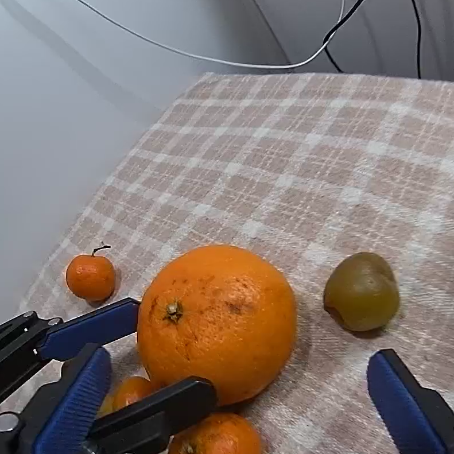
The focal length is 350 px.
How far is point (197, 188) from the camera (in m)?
0.261
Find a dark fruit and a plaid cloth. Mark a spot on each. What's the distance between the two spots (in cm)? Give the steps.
Dark fruit: pixel (359, 294), depth ≈ 13.1 cm
Plaid cloth: pixel (305, 170), depth ≈ 21.5 cm
Difference in the image plane ≈ 6.8 cm
Depth difference = 21.5 − 13.1 = 8.4 cm
Total distance = √(difference in the image plane² + depth difference²) = √(6.8² + 8.4²) = 10.8 cm
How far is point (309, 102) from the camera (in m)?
0.252
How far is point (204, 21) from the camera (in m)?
0.373
